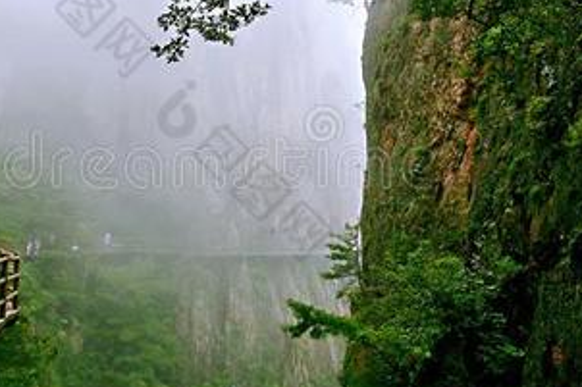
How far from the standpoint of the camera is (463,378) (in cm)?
558

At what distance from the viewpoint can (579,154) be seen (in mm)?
5225

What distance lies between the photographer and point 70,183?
2349 inches

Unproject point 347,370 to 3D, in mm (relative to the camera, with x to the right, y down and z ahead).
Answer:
(993, 3256, 9803)

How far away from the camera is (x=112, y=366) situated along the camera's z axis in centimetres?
2711

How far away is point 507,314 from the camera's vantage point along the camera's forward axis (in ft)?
19.5

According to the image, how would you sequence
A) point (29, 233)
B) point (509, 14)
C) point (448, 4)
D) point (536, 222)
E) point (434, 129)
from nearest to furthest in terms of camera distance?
1. point (448, 4)
2. point (509, 14)
3. point (536, 222)
4. point (434, 129)
5. point (29, 233)

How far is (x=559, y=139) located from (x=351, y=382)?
12.9ft

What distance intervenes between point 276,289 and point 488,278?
167 ft

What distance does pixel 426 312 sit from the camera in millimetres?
5847

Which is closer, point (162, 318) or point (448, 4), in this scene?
point (448, 4)

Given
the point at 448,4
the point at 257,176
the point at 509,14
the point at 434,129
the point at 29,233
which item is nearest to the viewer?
the point at 448,4

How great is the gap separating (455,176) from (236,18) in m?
5.54

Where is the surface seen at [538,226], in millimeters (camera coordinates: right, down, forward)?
(2635, 326, 5811)

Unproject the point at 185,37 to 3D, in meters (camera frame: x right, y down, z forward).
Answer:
(-0.93, -1.37, 4.24)

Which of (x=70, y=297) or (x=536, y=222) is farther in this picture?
(x=70, y=297)

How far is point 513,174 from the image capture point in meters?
6.60

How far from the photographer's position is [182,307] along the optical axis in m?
47.8

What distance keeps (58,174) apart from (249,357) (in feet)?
110

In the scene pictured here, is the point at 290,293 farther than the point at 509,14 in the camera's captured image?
Yes

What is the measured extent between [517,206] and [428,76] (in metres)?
5.15

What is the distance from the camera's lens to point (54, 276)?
3341 centimetres

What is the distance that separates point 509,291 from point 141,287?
124ft
